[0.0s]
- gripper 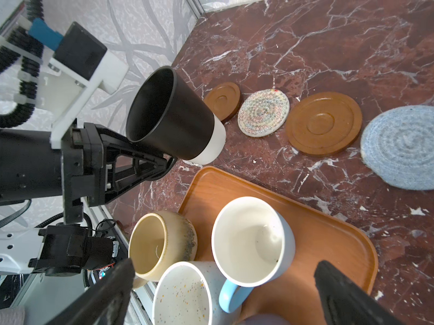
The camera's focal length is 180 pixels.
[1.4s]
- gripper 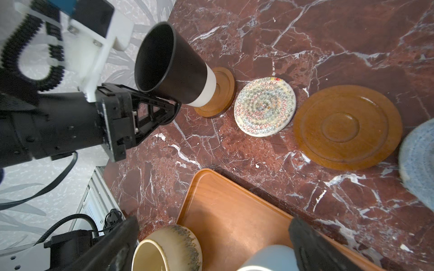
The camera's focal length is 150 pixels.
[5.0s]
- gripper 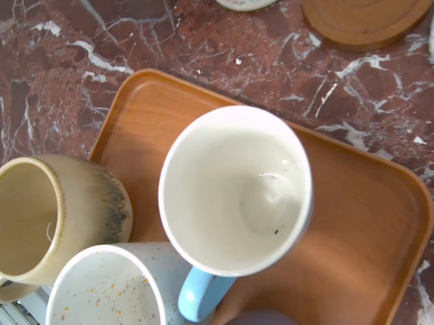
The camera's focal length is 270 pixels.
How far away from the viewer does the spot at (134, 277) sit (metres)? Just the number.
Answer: 0.244
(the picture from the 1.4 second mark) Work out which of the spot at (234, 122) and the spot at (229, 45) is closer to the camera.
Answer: spot at (234, 122)
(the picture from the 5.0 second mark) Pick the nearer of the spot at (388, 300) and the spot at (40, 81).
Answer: spot at (388, 300)
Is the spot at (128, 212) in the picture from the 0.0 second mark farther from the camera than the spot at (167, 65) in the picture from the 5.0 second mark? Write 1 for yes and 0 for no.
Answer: 1
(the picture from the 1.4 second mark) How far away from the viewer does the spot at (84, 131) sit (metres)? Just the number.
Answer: 0.153
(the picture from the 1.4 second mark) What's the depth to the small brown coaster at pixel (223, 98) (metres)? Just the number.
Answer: 0.317
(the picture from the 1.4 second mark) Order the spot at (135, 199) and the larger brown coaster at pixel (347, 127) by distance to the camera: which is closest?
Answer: larger brown coaster at pixel (347, 127)
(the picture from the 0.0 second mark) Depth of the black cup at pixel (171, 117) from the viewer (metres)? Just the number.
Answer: 0.184
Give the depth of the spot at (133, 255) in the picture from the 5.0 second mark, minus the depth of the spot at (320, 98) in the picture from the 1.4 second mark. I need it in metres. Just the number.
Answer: -0.056
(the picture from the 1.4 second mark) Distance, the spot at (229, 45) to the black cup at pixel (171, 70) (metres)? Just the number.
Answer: 0.226
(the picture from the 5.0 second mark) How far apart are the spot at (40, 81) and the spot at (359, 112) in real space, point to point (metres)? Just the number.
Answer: 0.378
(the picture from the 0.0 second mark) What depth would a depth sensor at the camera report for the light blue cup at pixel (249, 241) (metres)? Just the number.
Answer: 0.268
